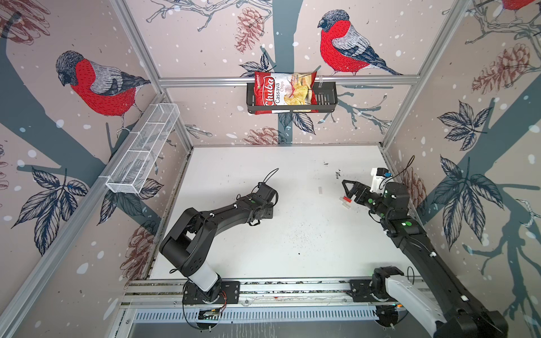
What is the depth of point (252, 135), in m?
1.23
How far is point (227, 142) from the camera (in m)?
1.26
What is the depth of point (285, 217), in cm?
93.8
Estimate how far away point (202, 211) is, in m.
0.51
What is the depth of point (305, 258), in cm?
83.1
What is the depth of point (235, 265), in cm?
81.3
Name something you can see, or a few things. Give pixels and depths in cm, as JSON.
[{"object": "white wire mesh shelf", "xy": [141, 155], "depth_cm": 77.1}]
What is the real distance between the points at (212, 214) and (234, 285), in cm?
40.7
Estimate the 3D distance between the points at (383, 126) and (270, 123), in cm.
65.5
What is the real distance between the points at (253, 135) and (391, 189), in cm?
82.9
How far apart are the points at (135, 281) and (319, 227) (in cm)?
77.0
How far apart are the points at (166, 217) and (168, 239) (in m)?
0.61
